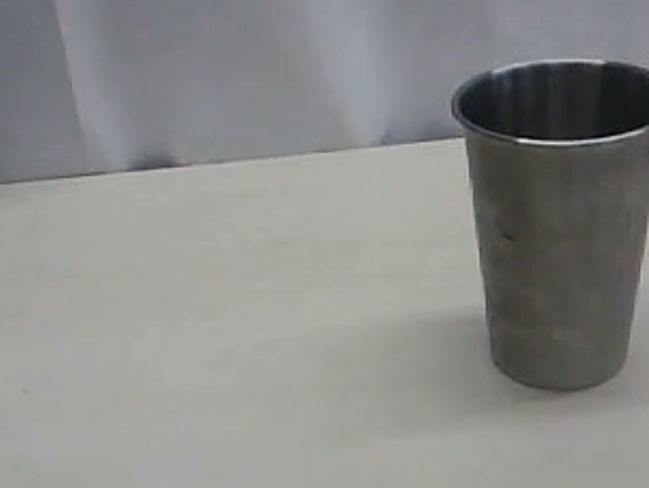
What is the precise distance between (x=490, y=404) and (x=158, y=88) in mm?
330

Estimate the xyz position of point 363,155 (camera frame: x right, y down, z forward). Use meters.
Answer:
(0.026, -0.058, 0.693)

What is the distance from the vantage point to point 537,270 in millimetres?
420

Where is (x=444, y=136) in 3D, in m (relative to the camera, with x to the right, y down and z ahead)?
(0.081, -0.072, 0.704)

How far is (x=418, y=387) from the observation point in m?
0.465

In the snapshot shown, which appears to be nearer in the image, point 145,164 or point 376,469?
point 376,469

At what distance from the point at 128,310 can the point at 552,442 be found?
23.7cm

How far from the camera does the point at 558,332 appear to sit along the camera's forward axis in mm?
435

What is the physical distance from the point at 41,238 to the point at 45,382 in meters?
0.153

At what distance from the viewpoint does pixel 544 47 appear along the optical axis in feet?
2.225

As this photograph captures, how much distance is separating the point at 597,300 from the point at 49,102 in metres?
0.390

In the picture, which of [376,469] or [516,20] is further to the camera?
[516,20]

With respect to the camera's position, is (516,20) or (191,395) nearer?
(191,395)

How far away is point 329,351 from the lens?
49.7cm

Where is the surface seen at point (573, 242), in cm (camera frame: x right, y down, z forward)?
(9.8, 0.0, 40.9)

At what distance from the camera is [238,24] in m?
0.655

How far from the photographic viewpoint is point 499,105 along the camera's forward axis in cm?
45.8

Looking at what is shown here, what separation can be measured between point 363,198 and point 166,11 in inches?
6.48

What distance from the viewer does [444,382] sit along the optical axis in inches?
18.37

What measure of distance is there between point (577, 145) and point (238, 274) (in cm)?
23.9

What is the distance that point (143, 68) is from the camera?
0.664m
